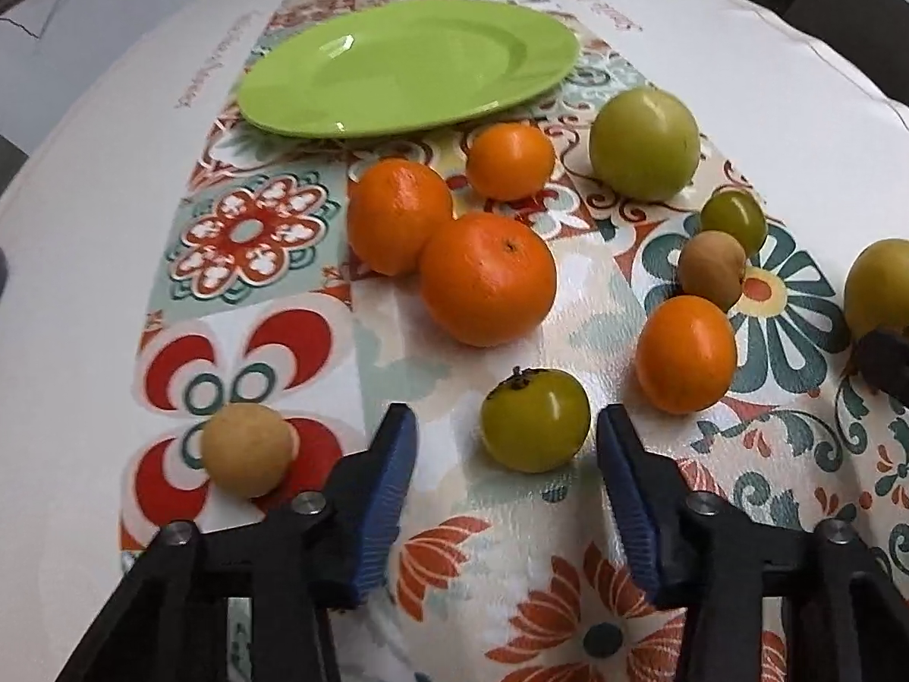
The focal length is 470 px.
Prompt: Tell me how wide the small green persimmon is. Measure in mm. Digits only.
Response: 29

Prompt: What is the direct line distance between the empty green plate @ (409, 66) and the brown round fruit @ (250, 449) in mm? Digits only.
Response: 252

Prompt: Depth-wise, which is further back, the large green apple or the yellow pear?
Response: large green apple

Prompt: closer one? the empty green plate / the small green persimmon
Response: small green persimmon

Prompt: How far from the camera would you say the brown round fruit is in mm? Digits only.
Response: 106

